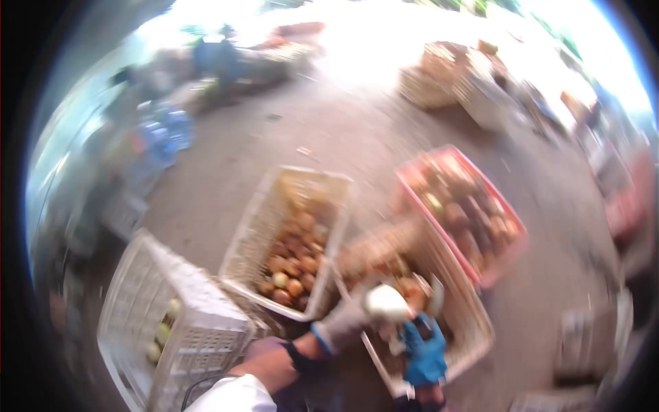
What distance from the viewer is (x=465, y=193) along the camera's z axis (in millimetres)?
684

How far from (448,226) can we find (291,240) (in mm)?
626

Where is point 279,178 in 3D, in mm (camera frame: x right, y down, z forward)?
(-263, -131, 776)

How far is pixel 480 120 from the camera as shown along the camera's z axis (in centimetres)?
126.6

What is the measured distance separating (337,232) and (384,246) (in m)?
0.20

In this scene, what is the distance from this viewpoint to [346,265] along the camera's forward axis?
79.4cm

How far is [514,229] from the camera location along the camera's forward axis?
64.6 centimetres

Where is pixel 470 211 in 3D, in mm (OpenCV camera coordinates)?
(440, -6, 668)

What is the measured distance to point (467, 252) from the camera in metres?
0.67

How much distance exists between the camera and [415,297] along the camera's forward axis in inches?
14.46

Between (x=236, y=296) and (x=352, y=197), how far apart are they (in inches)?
21.37

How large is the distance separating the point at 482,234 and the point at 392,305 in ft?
1.74

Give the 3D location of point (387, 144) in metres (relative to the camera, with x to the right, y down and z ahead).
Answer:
(0.241, -0.414, 1.218)

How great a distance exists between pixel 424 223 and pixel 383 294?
0.39m

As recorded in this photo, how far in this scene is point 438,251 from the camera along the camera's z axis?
63.5 cm

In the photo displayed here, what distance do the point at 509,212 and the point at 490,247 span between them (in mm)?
176

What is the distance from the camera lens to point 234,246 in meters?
0.65

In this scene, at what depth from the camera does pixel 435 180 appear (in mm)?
744
